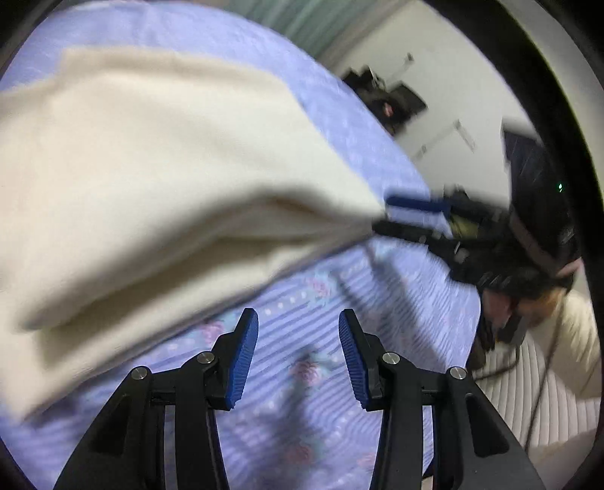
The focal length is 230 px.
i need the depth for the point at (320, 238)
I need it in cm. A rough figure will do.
20 centimetres from the camera.
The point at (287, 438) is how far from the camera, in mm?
The depth is 113 millimetres.
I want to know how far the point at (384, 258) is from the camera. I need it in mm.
Around 262 millimetres.
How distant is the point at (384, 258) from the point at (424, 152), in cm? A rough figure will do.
I'd say 227 centimetres.
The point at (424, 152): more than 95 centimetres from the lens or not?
yes
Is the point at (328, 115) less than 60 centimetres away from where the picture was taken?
yes
